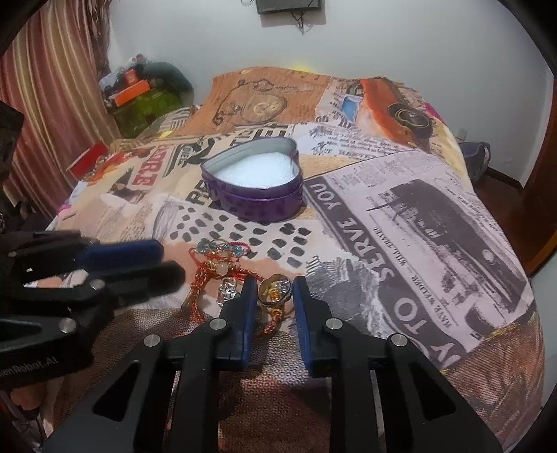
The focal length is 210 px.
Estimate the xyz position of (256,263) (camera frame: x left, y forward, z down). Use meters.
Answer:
(0.011, 0.151, 0.024)

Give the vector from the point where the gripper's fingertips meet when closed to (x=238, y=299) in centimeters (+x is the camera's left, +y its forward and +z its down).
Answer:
(1.6, -3.6, -0.5)

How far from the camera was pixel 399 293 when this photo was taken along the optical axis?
0.115 m

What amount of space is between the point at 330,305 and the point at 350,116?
51.3 centimetres

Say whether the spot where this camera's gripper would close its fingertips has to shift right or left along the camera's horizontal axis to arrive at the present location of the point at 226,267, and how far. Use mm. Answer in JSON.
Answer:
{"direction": "left", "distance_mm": 33}

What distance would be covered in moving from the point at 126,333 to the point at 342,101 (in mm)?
652

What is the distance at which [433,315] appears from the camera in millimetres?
95

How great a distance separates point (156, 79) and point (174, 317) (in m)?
1.761

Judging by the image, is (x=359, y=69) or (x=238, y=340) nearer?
(x=238, y=340)

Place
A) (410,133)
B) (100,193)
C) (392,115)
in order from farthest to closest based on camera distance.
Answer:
(392,115)
(410,133)
(100,193)

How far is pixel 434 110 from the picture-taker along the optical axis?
18.86 inches

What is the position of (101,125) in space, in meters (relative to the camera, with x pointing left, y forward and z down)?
(1.418, 1.215, -0.876)

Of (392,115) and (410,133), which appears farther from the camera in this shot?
(392,115)

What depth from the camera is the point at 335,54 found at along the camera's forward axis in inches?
37.74

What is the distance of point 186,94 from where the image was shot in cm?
144.5

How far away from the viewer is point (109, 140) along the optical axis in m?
1.329

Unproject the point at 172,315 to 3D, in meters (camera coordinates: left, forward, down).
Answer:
(0.061, 0.115, 0.052)

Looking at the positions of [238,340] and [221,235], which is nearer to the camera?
[238,340]

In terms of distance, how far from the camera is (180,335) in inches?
4.12

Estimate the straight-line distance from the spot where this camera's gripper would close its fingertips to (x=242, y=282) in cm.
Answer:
2.1

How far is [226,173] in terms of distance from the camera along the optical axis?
19.5 centimetres

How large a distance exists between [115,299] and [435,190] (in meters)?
0.272

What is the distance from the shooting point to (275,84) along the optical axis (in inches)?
21.96

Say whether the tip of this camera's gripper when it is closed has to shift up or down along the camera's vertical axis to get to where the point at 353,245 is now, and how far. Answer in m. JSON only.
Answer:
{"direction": "up", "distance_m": 0.025}

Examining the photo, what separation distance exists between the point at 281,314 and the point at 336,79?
859 millimetres

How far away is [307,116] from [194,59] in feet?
4.768

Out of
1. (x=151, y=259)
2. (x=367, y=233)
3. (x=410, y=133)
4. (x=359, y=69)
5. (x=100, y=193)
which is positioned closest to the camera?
(x=151, y=259)
